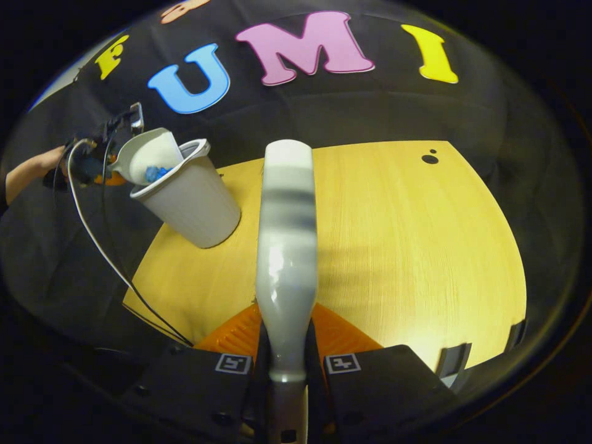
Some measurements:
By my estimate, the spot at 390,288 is 11 in from the camera.
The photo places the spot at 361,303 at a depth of 11 in.
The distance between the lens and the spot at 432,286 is 10 in.
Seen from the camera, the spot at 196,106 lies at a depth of 21 in.
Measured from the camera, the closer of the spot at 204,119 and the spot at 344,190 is the spot at 344,190.
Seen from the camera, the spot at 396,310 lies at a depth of 10 in.
